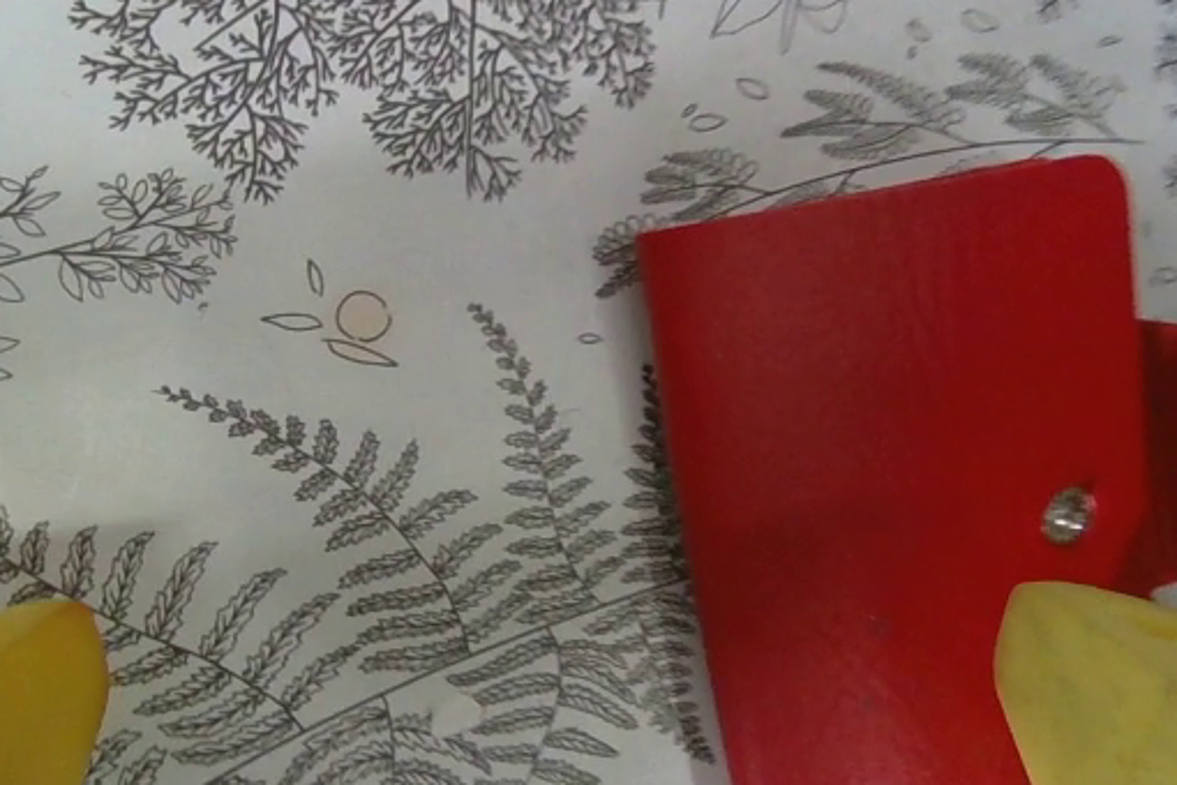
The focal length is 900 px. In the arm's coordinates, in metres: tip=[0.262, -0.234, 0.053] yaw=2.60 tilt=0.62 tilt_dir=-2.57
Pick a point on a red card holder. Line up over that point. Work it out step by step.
Red card holder: pixel (896, 365)
Going straight down, the gripper lands at: (470, 572)
Gap right in the picture ≈ 0.057 m
Gap up in the picture ≈ 0.028 m
Picture right, in the arm's axes = (cos(yaw), sin(yaw)) = (cos(2.60), sin(2.60)) = (-0.857, 0.516)
Picture up, in the arm's axes = (-sin(yaw), cos(yaw)) = (-0.516, -0.857)
Move = gap right × picture right + gap up × picture up = 0.057 × (-0.857, 0.516) + 0.028 × (-0.516, -0.857) = (-0.063, 0.005) m
New position = tip + move = (0.262, -0.234) + (-0.063, 0.005) = (0.199, -0.229) m
Length of the move = √((-0.063)² + 0.005²) = 0.063 m
Lined up before the move (within 0.02 m)? 0.063 ≥ 0.02, so no
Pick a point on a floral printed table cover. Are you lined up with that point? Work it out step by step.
Floral printed table cover: pixel (250, 100)
Going straight down, the gripper lands at: (470, 572)
Gap right in the picture ≈ -0.032 m
Gap up in the picture ≈ 0.066 m
Picture right, in the arm's axes = (cos(yaw), sin(yaw)) = (cos(2.60), sin(2.60)) = (-0.857, 0.516)
Picture up, in the arm's axes = (-sin(yaw), cos(yaw)) = (-0.516, -0.857)
Move = gap right × picture right + gap up × picture up = -0.032 × (-0.857, 0.516) + 0.066 × (-0.516, -0.857) = (-0.007, -0.073) m
New position = tip + move = (0.262, -0.234) + (-0.007, -0.073) = (0.255, -0.307) m
Length of the move = √((-0.007)² + (-0.073)²) = 0.073 m
Lined up (within 0.02 m)? 0.073 ≥ 0.02, so no
